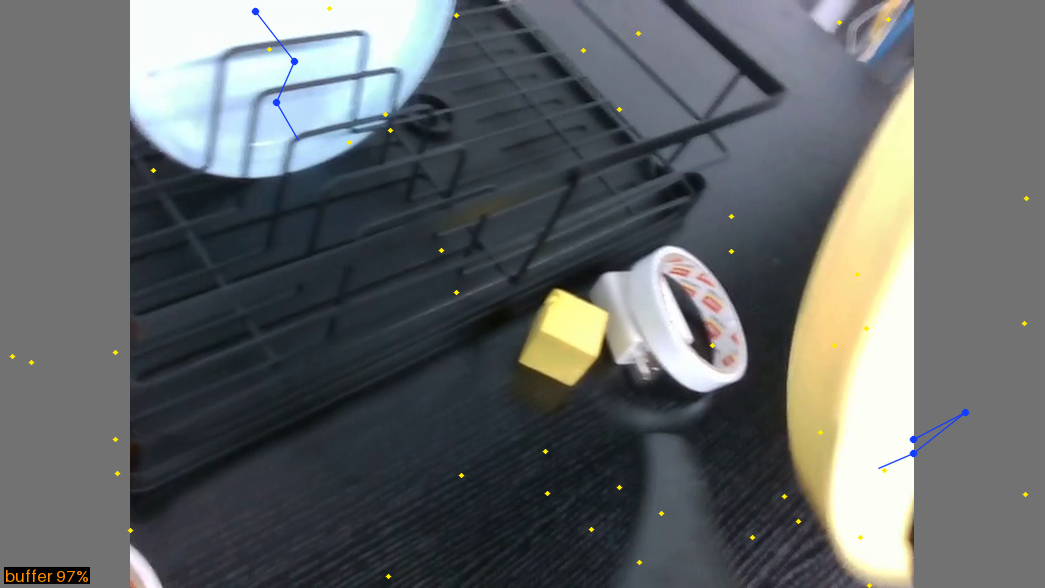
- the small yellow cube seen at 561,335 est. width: 4.3 centimetres.
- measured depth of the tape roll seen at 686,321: 51.0 centimetres.
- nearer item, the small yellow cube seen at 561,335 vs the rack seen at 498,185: The small yellow cube.
